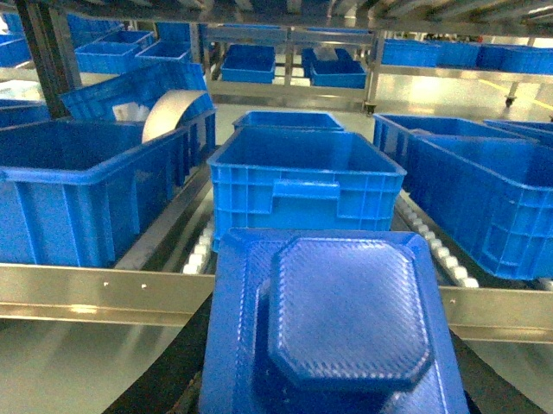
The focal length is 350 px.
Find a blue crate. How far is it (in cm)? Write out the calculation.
Location: (290, 178)
Opposite edges: (215, 191), (401, 168)
Size in pixels = sqrt((401 - 215)**2 + (191 - 168)**2) = 187 px
Physical size ~ 30.6 cm
Distance = focal length * physical size / size in pixels = 350 * 30.6 / 187 = 57.3 cm
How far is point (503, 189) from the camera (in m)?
0.55
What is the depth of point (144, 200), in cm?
65.8
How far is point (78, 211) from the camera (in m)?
0.48
